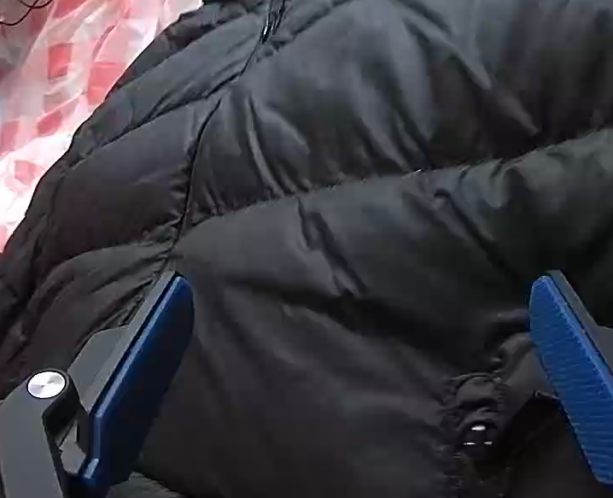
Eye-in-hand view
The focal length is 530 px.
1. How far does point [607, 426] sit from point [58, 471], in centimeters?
7.9
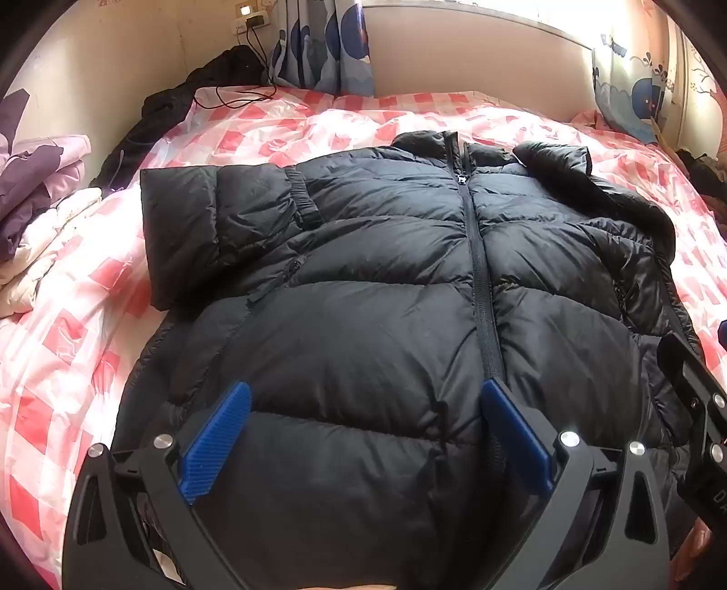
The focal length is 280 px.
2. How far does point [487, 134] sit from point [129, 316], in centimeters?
75.7
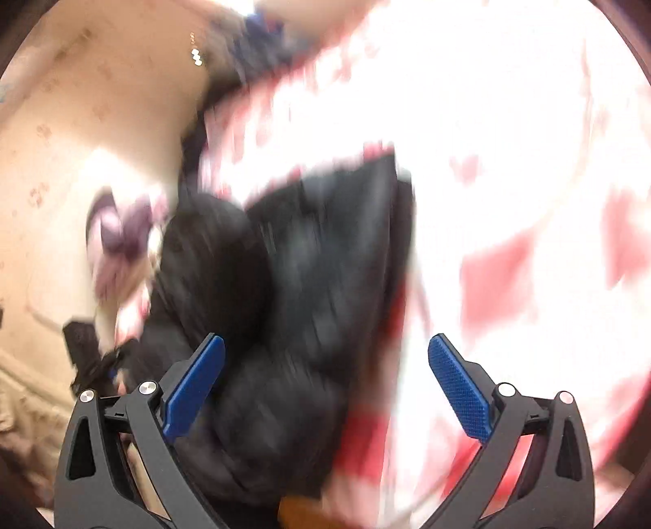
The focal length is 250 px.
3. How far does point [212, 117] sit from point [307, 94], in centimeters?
50.9
